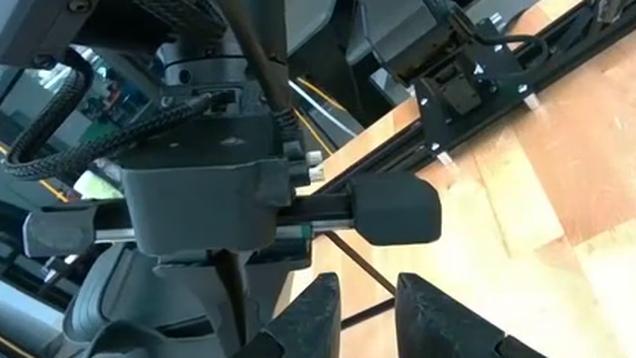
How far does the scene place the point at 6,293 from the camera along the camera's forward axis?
4.190m

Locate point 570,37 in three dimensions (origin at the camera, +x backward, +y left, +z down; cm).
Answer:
(-48.6, -25.7, -14.3)

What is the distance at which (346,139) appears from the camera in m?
0.925

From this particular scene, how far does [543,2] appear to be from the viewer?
0.601 metres

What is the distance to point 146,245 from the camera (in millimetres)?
168

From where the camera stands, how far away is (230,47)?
206 millimetres

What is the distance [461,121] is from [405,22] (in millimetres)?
134

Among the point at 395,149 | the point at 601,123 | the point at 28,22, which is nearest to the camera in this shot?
the point at 28,22

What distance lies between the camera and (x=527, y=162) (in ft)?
1.479

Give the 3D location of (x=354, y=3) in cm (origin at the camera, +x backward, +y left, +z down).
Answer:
(-84.5, -6.3, -30.2)

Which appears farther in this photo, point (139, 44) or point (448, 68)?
point (448, 68)

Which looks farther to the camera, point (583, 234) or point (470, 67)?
point (470, 67)

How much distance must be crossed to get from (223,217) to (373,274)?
36.9 centimetres

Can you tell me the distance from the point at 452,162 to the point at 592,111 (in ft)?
0.490

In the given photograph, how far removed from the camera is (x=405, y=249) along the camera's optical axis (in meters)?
0.496

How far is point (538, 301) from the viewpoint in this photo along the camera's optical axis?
34.8cm

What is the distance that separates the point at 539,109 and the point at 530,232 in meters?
0.155

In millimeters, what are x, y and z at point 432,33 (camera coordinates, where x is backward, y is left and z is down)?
(-454, -107, -136)

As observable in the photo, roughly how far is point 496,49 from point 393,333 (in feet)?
1.105

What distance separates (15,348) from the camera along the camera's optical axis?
3.849 metres

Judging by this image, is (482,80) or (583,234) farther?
(482,80)

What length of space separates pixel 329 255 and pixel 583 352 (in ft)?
1.105

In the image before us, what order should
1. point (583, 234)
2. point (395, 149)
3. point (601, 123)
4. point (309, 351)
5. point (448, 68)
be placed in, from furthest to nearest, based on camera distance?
point (395, 149) > point (448, 68) > point (601, 123) > point (583, 234) > point (309, 351)
